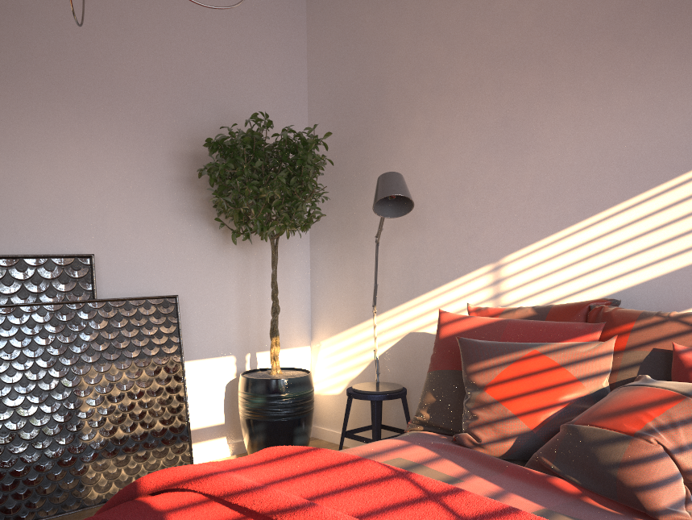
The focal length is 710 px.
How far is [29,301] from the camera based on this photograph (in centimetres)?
346

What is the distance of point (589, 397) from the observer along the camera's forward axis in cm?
254

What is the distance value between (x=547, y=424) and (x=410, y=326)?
1670mm

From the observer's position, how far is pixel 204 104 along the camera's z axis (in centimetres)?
422

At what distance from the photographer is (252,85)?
14.6 ft

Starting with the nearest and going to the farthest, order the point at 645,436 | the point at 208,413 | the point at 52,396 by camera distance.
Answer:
the point at 645,436
the point at 52,396
the point at 208,413

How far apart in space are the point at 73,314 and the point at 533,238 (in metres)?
2.29

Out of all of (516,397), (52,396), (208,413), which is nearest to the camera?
(516,397)

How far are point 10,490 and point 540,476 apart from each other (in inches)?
94.9

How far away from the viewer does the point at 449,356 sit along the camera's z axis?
301 cm

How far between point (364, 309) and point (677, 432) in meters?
2.54

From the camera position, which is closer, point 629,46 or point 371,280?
point 629,46

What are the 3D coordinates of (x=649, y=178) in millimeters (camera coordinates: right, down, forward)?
(1291, -344, 3042)

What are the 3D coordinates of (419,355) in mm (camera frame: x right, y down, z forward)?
(418, 546, 4032)

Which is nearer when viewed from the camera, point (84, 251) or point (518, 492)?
point (518, 492)

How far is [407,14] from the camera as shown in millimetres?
4073

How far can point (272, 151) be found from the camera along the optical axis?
4.04 meters

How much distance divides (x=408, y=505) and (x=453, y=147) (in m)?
2.43

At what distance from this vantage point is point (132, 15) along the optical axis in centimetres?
393

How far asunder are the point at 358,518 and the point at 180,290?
2611 mm

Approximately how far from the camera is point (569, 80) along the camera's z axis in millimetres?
3323

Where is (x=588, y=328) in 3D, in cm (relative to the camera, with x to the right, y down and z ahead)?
(97, 27, 284)

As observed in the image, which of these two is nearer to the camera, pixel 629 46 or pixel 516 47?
pixel 629 46
